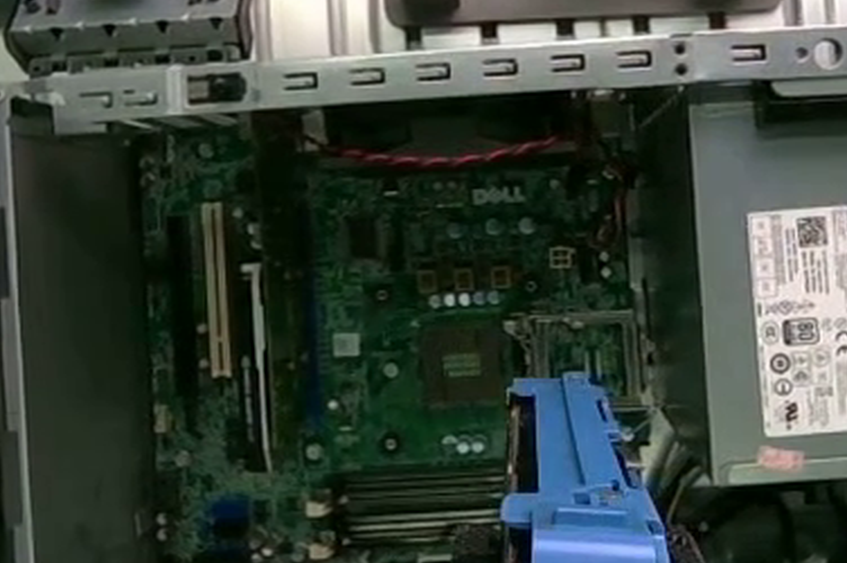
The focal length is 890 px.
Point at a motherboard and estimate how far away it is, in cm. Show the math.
Position in the image: (350, 311)
Edges: (155, 381), (643, 362)
Apparent size = sqrt((643 - 155)^2 + (381 - 362)^2) = 488 px
Real size ≈ 24.3 cm
Depth = focal length * real size / apparent size = 890 * 24.3 / 488 = 44.3 cm
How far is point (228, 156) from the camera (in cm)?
44.8
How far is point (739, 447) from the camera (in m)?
0.305
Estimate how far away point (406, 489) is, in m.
0.442
